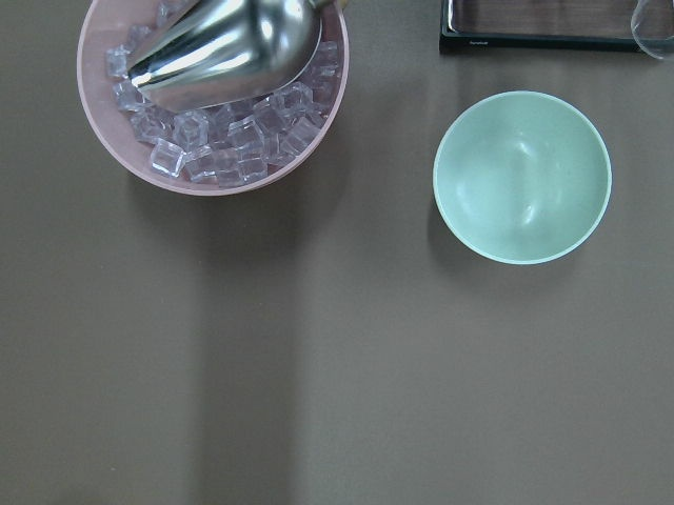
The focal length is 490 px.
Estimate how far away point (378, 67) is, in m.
0.443
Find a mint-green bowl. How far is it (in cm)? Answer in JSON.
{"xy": [522, 167], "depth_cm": 42.4}
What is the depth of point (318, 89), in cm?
37.8
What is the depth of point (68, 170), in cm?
45.2
